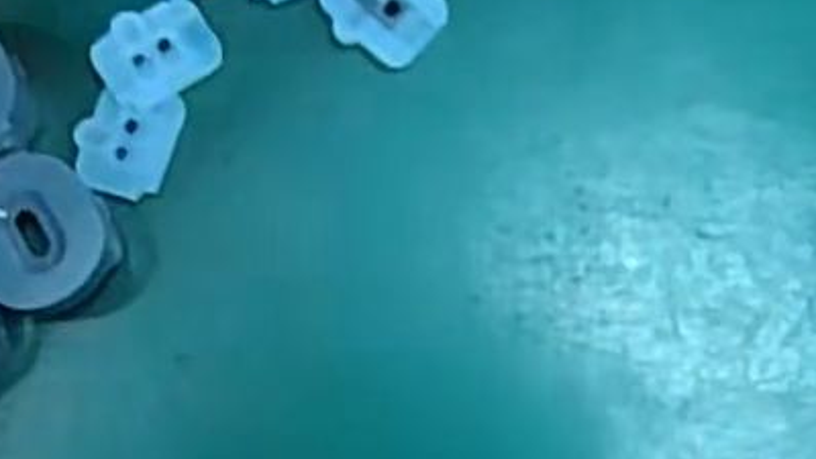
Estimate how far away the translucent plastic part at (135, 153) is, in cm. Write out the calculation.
Edges: (73, 132), (182, 132)
Real size ~ 2.0 cm
Size in the image = 182 - 73 = 109 px
Focal length ~ 1380 px
Distance = focal length * real size / size in the image = 1380 * 2.0 / 109 = 25.3 cm
